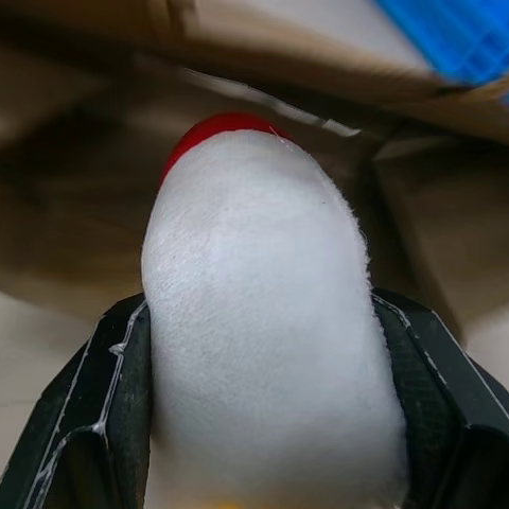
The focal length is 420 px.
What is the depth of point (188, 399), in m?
0.071
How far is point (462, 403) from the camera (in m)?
0.056
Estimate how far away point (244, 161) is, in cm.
8.5
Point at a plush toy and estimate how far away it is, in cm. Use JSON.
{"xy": [278, 413], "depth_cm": 6.4}
